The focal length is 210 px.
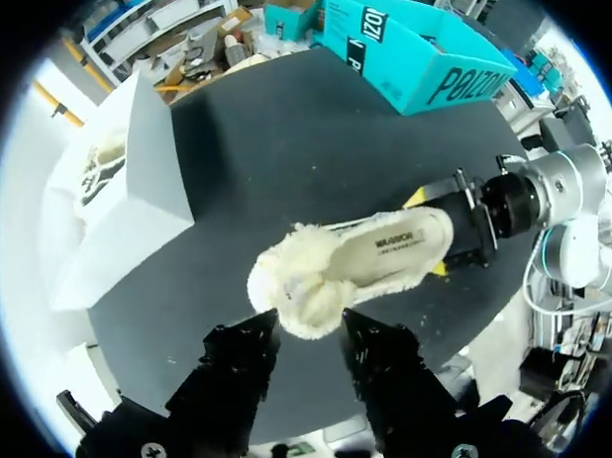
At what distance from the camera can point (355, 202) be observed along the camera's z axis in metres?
0.278

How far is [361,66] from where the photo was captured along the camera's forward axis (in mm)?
307

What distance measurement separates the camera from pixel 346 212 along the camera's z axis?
27.6 centimetres

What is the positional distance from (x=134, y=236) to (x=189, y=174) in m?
0.137

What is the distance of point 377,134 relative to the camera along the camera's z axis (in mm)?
299

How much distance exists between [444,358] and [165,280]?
0.456 metres

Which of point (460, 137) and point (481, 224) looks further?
point (460, 137)

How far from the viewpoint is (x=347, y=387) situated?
23.0 cm

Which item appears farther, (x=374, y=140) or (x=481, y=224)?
(x=374, y=140)

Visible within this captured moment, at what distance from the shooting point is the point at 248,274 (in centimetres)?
26.3

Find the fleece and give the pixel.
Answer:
(305,306)

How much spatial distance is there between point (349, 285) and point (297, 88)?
34.5 cm

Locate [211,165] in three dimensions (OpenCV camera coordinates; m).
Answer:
(-0.149, -0.101, 0.295)

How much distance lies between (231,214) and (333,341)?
222 millimetres

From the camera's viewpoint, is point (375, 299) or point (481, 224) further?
point (375, 299)

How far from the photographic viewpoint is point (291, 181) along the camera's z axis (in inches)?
11.25

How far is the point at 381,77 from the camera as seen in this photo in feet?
0.931

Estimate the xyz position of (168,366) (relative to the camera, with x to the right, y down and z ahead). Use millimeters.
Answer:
(-233, 224, 235)

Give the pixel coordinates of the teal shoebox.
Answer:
(413, 52)
